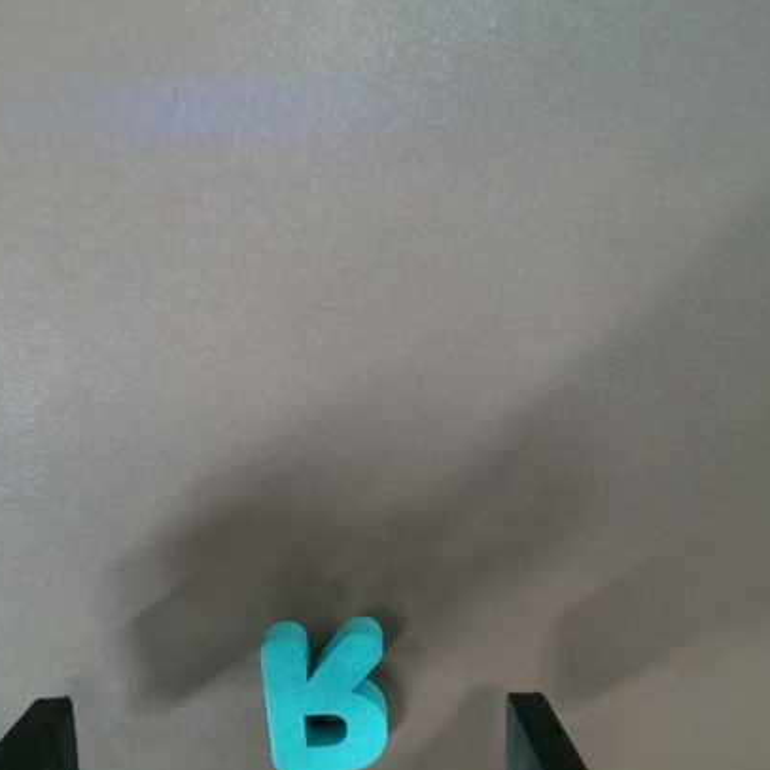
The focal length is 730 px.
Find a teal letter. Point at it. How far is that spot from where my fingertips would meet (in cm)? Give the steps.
Where the fingertips would meet: at (292, 704), depth ≈ 16.4 cm
Teal letter: at (326, 710), depth ≈ 15.1 cm
Forward = object depth − fingertip depth = 15.1 − 16.4 = -1.3 cm
Right of the fingertips ≈ 0.8 cm
Down from the fingertips ≈ -0.3 cm
Total distance = √(forward² + right² + down²) = √((-1.3)² + 0.8² + (-0.3)²) = 1.6 cm
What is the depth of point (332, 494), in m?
0.151
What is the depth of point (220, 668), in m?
0.162
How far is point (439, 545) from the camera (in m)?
0.153
